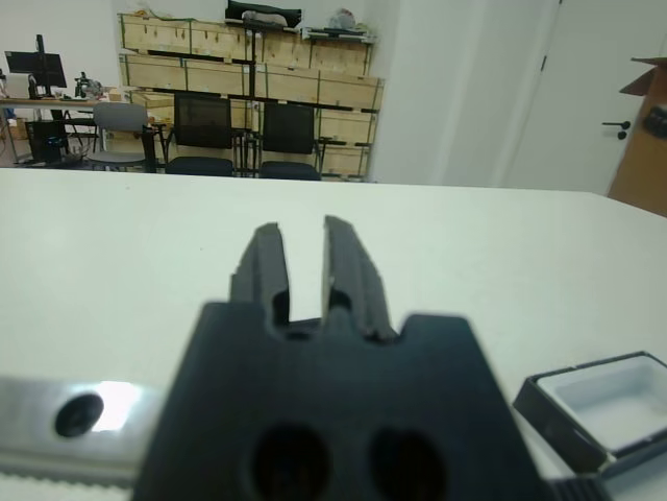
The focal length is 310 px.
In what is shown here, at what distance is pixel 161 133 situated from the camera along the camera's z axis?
2518 millimetres

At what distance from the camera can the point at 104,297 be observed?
0.804 ft

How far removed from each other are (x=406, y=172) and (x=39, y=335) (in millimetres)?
3259

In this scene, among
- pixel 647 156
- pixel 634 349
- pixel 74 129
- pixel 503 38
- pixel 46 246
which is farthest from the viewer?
pixel 74 129

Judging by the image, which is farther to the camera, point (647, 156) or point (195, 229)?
point (647, 156)

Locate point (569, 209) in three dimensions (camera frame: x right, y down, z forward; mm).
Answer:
(517, -89, 626)

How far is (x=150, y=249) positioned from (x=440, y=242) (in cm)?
35.0

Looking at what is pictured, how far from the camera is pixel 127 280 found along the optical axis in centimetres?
27.0

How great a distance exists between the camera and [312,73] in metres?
2.935

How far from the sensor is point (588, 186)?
245.4cm

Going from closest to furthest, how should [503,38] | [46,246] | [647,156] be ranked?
[46,246] < [647,156] < [503,38]

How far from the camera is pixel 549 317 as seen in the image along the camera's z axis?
276 millimetres

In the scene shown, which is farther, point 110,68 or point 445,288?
point 110,68

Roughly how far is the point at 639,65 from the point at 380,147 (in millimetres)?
1975

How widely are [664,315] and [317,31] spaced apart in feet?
11.379

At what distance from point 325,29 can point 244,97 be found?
1.026 metres

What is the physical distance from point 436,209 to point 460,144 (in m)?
2.939

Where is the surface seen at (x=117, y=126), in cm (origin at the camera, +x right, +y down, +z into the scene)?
(-145.6, -91.0, 221.5)

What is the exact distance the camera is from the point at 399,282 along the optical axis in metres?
0.310

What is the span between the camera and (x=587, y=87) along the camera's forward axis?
94.92 inches

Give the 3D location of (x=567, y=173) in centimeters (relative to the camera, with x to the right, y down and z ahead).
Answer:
(212.6, -67.0, 259.4)

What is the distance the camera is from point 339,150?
3142 millimetres

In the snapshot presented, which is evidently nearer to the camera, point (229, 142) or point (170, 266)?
point (170, 266)
